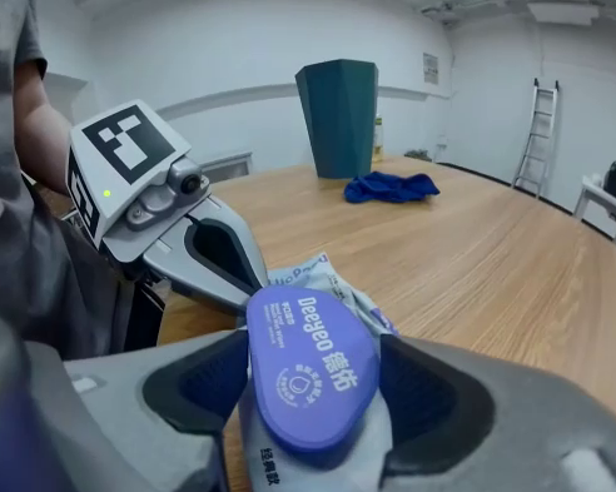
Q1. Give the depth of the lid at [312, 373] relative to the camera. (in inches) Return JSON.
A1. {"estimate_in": 3.3}

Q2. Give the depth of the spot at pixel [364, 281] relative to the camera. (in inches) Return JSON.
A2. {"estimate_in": 7.2}

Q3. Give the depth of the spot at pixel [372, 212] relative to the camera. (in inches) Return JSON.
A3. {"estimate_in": 12.0}

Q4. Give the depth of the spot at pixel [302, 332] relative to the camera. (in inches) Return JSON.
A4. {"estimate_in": 4.0}

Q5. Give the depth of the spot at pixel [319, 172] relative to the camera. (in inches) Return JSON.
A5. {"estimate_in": 20.4}

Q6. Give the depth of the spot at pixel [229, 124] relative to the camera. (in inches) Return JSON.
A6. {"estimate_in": 78.9}

